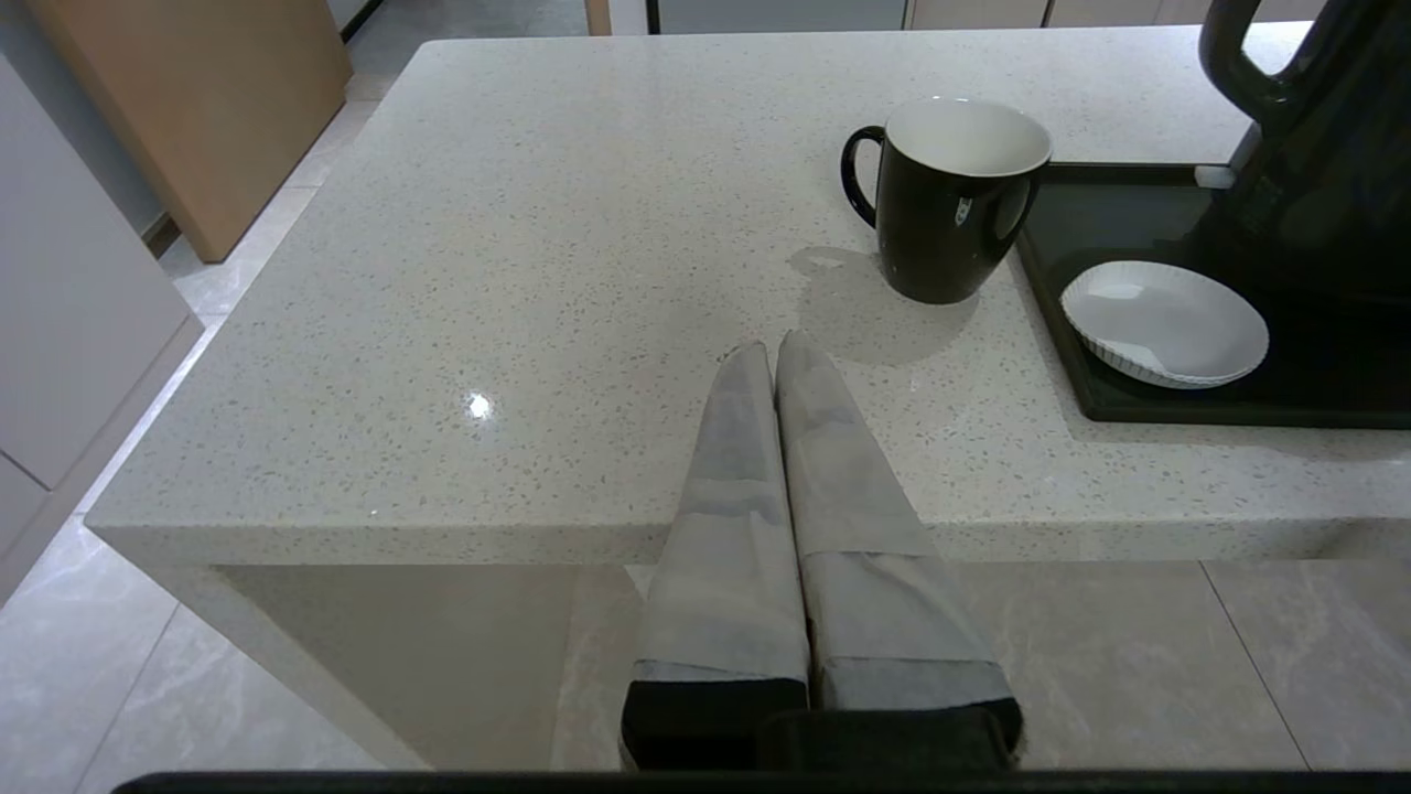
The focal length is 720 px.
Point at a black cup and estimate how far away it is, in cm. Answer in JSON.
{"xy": [944, 197], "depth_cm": 38.0}
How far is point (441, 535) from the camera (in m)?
0.35
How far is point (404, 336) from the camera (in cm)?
44.3
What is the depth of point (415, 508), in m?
0.36
